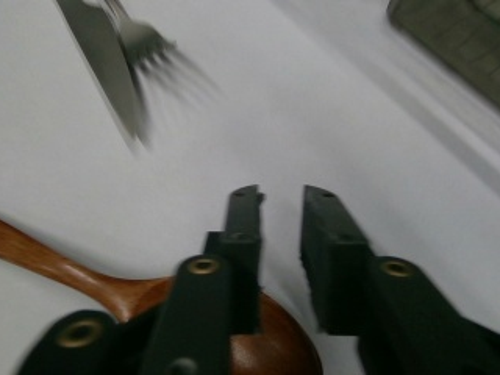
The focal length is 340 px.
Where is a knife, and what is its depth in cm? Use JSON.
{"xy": [89, 22], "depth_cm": 18.6}
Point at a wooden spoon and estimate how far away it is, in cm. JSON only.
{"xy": [277, 352], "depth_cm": 9.4}
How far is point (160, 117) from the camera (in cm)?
16.2
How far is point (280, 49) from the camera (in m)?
0.174
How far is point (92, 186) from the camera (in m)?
0.149
